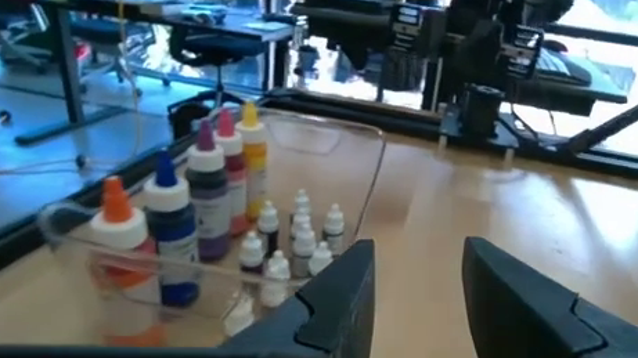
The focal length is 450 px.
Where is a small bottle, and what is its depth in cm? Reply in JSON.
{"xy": [169, 209], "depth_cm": 29.0}
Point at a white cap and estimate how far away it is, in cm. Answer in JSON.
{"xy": [323, 250], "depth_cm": 34.7}
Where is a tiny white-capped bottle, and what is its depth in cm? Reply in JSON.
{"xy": [335, 224], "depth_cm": 40.6}
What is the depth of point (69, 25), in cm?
262.8
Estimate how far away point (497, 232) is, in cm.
49.6
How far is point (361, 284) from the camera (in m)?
0.079
